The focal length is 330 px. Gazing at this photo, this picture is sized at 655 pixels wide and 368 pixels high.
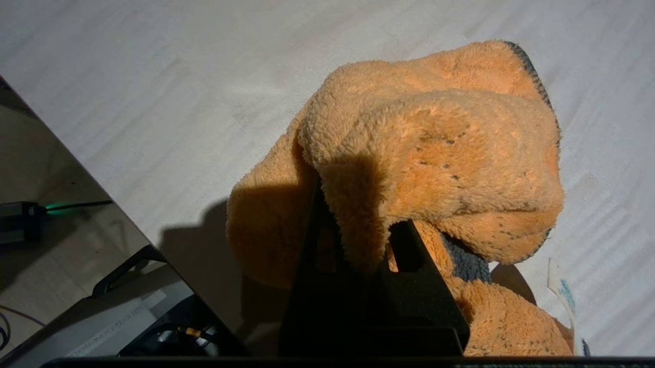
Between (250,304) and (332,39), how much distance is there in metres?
0.148

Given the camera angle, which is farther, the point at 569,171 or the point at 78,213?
the point at 78,213

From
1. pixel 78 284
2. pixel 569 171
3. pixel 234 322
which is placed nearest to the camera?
pixel 234 322

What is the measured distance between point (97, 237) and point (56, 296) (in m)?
0.186

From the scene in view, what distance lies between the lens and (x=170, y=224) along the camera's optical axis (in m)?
0.162

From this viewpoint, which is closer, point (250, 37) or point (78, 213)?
point (250, 37)

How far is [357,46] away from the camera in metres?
0.186

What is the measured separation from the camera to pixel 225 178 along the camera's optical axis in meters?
0.168

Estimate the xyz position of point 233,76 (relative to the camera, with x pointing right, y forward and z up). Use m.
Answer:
(-0.051, 0.176, 0.058)

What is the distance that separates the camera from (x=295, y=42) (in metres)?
0.183

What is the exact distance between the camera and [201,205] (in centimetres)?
16.5

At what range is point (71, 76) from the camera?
167mm

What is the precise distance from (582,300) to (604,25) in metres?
0.170

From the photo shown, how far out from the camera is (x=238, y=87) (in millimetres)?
176

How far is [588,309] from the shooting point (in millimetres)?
180

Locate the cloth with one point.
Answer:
[430, 153]

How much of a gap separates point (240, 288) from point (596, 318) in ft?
0.634

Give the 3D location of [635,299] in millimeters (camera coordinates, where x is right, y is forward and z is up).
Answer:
(172, 184, -64)
